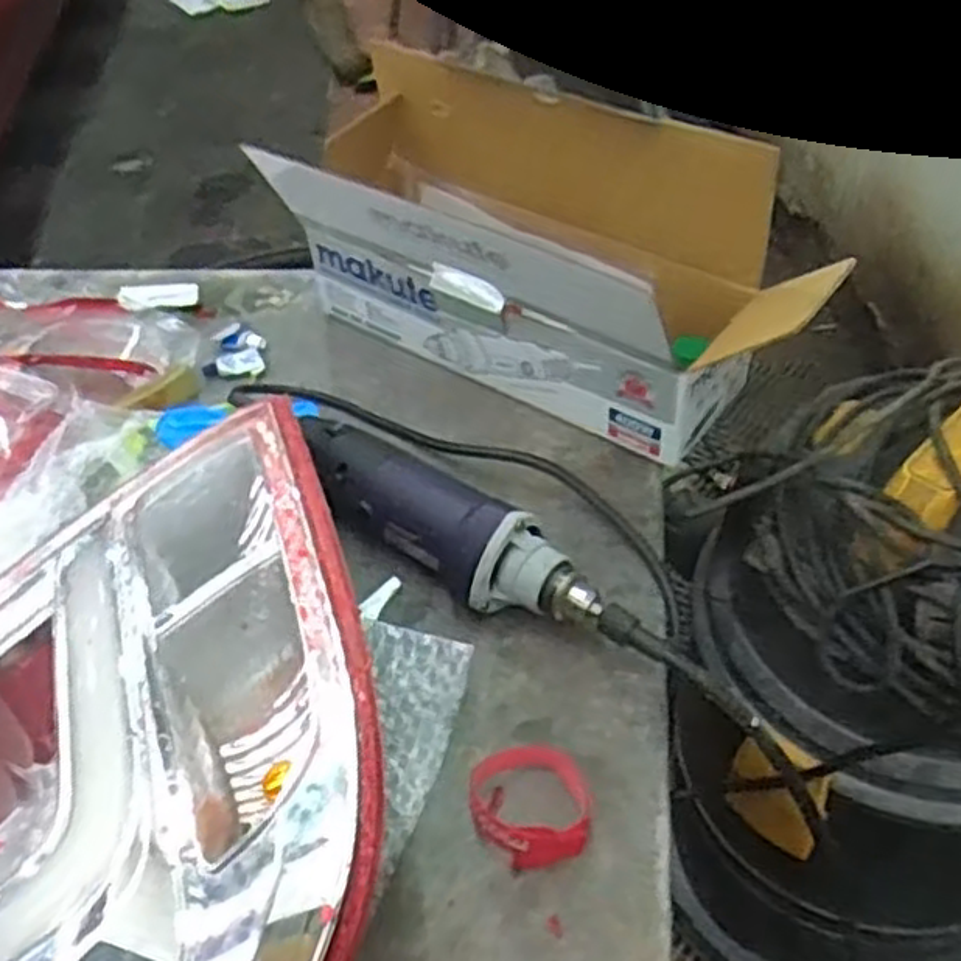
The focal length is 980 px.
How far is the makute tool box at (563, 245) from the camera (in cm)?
66.6
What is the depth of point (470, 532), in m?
0.554
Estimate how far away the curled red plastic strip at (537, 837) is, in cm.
47.6
